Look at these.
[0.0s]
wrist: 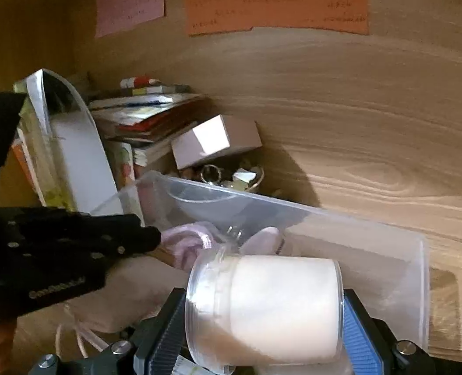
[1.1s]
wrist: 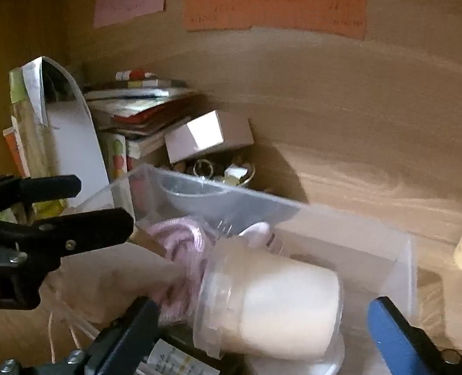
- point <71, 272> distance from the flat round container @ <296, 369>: 14.4 centimetres
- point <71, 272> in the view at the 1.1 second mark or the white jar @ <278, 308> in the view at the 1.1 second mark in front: the white jar @ <278, 308> in the view at the 1.1 second mark
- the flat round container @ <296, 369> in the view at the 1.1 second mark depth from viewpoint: 12.7 centimetres
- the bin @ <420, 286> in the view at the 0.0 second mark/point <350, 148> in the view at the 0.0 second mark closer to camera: the bin @ <420, 286> in the view at the 0.0 second mark
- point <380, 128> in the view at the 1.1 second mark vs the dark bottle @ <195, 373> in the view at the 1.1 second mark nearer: the dark bottle @ <195, 373> in the view at the 1.1 second mark
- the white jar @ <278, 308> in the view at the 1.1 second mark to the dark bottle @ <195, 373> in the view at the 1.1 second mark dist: 6.1 centimetres
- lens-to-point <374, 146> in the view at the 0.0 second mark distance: 25.4 centimetres
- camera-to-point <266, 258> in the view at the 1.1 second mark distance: 13.0 centimetres
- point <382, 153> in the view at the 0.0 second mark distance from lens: 25.3 centimetres
